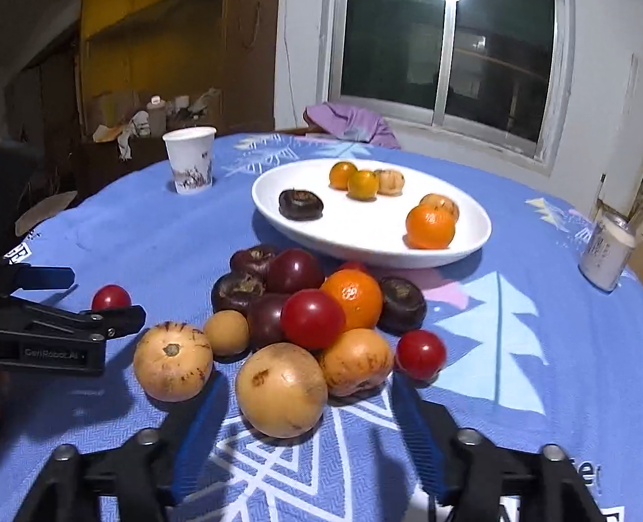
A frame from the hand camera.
Which of these two is further from the camera: the spot at x=297, y=508, the spot at x=149, y=93? Answer in a sentence. -> Ranking the spot at x=297, y=508 and the spot at x=149, y=93 by depth, the farther comes out as the spot at x=149, y=93.
What's the depth to the spot at x=435, y=420? Use inches. Answer in a sentence. -> The distance between the lens and the spot at x=435, y=420 is 3.1 inches.
What depth does the camera see the spot at x=110, y=233 at? Use inches. Answer in a sentence. -> In camera coordinates, the spot at x=110, y=233 has a depth of 11.5 inches.
Distance from the spot at x=297, y=508 to the spot at x=435, y=420? Use inches. Answer in a sentence. -> Going straight from the spot at x=435, y=420 to the spot at x=297, y=508 covers 3.2 inches.
Compare the depth of the spot at x=67, y=365 and the spot at x=563, y=222. Which is farther? Answer in a sentence. -> From the camera's viewpoint, the farther of the spot at x=67, y=365 and the spot at x=563, y=222 is the spot at x=563, y=222.
What is the depth value of the spot at x=89, y=151? Use inches. Answer in a sentence. -> The range from the camera to the spot at x=89, y=151 is 50.9 inches.
What's the 3D distance the spot at x=67, y=365 to the spot at x=110, y=233? Use inches. Answer in a sentence. -> The spot at x=67, y=365 and the spot at x=110, y=233 sit about 9.6 inches from each other.
I need the actual distance from the spot at x=149, y=93 to the spot at x=563, y=222, not the on-screen one. Use inches. Answer in a sentence. -> The distance from the spot at x=149, y=93 to the spot at x=563, y=222 is 81.7 inches.
